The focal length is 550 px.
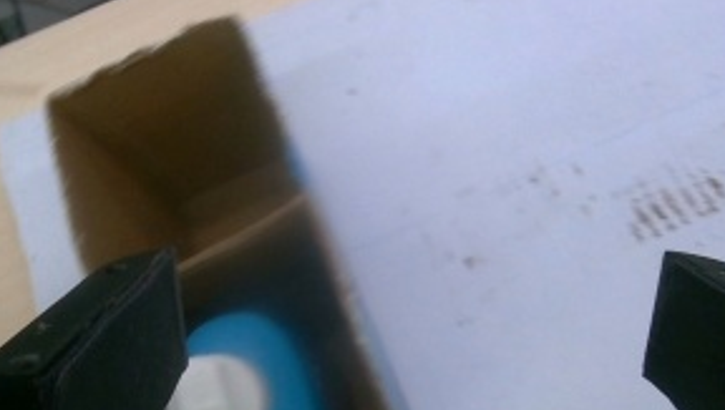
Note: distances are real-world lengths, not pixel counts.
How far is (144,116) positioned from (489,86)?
9.77 inches

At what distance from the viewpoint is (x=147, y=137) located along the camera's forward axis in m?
0.32

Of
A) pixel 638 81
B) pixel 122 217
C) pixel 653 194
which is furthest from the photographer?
pixel 638 81

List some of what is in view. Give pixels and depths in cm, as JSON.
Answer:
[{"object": "brown-walled carton", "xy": [154, 149], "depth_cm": 33.0}]

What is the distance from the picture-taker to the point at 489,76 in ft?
1.38

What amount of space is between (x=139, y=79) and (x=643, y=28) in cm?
36.7

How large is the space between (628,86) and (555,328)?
191 mm

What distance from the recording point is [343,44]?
435mm

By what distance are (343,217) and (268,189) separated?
59mm

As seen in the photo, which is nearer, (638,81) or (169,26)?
(638,81)

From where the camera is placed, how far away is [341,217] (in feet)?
1.29

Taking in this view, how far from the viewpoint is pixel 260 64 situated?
434mm

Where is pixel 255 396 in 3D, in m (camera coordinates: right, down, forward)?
(-0.040, 0.072, 0.201)

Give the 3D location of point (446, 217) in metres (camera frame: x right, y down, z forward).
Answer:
(0.060, 0.009, 0.390)

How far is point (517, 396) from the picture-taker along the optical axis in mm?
352

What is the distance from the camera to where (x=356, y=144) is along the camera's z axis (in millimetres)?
410

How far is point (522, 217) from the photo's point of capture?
387 millimetres

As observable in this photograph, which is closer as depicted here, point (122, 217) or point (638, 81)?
point (122, 217)
